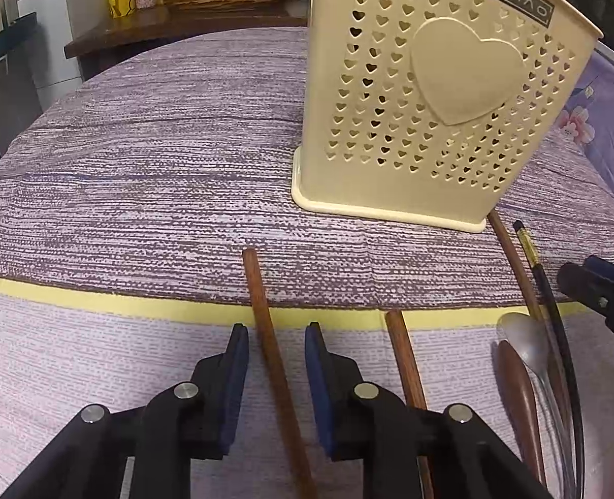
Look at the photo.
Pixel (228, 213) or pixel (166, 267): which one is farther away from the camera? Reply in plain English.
Measured from the camera, the farther of pixel (228, 213) and pixel (166, 267) is pixel (228, 213).
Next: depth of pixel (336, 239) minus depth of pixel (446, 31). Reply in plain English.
The difference in camera distance, pixel (336, 239) minus pixel (446, 31), is 3.0 in.
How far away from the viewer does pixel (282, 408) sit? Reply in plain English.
The range from the camera to pixel (282, 408) is 4.3 in.
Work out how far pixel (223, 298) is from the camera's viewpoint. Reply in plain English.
The z-distance from the camera to pixel (223, 298) is 5.4 in.
